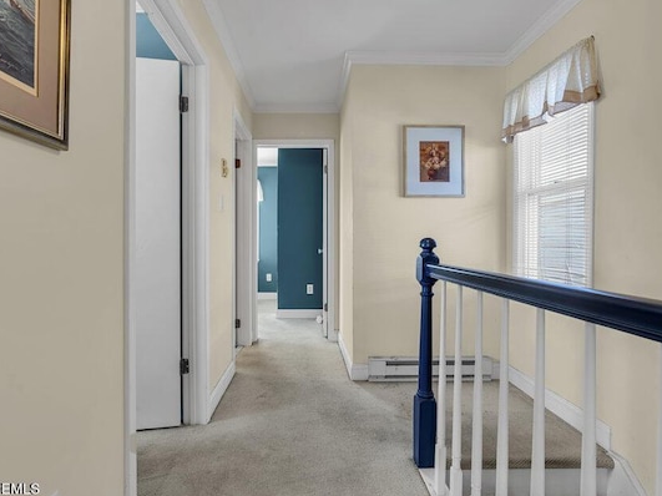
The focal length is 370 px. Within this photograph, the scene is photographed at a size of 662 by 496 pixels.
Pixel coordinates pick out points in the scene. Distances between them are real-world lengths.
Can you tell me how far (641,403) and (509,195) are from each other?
1623mm

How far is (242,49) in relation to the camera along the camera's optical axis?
9.13 feet

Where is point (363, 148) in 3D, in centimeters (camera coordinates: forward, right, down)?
(291, 25, -77)

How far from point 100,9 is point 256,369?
2.71 meters

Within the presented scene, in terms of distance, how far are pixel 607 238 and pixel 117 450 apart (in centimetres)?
234

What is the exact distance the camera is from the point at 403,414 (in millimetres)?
2350

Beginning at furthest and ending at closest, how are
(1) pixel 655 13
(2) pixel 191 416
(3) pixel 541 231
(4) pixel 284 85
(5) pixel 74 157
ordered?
(4) pixel 284 85 → (3) pixel 541 231 → (2) pixel 191 416 → (1) pixel 655 13 → (5) pixel 74 157

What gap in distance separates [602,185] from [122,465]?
2.47 meters

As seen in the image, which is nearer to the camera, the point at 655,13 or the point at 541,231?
the point at 655,13

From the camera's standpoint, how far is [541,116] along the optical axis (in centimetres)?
240

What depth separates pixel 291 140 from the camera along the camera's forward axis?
12.9 feet

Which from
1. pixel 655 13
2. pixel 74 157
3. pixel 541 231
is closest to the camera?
pixel 74 157

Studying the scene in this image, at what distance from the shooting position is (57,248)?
87 centimetres

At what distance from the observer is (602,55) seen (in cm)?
198

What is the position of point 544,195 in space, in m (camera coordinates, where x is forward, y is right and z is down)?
(2.52, 1.40, -0.35)

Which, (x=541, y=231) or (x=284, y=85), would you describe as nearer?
(x=541, y=231)

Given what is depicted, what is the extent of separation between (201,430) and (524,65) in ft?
10.6

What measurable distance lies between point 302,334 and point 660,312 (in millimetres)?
3958

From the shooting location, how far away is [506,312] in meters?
1.10

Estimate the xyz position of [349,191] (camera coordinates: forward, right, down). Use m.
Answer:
(3.05, 0.15, -0.47)

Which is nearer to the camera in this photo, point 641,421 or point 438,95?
point 641,421

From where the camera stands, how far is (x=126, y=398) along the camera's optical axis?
1208 mm

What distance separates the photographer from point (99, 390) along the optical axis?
1.05 meters
